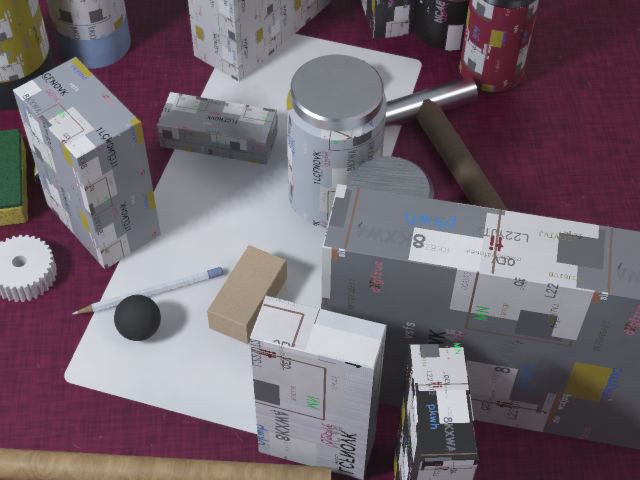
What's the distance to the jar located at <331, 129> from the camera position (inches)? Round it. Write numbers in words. Thirty-seven inches
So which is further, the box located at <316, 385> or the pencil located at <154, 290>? The pencil
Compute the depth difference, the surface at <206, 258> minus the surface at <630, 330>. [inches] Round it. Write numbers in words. Nine inches
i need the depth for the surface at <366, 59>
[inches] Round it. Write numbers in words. Forty-six inches
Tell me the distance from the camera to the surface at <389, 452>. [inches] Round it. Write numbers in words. Thirty-six inches
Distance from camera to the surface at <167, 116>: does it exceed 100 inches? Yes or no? No
